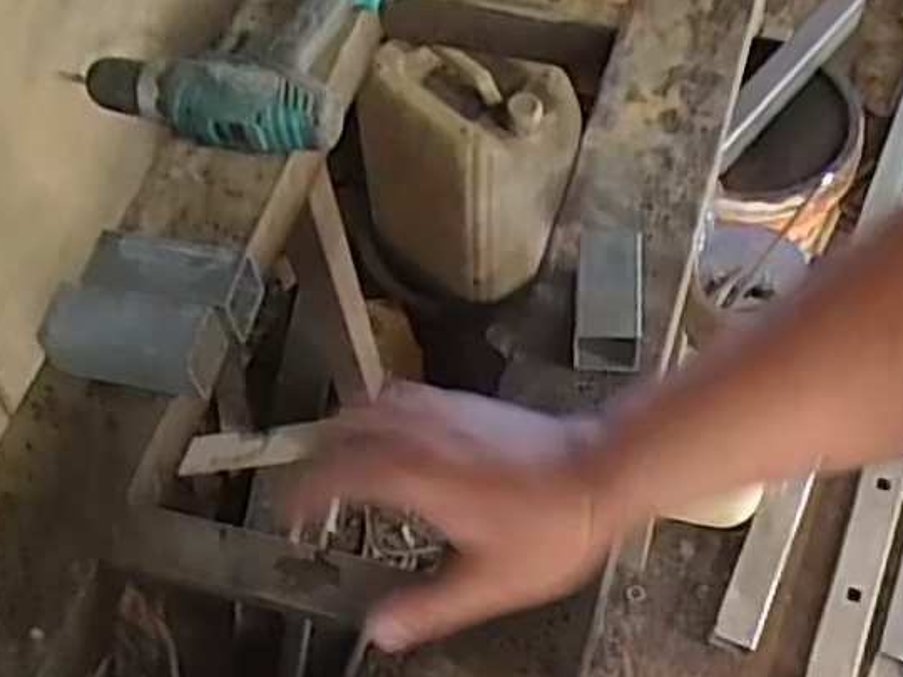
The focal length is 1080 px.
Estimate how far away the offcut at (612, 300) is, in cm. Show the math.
Endpoints: (607, 226), (607, 373)
Actual size ≈ 9.5 cm
Apparent size = 373 - 226 = 147 px
Distance = focal length * actual size / apparent size = 1080 * 9.5 / 147 = 69.8 cm
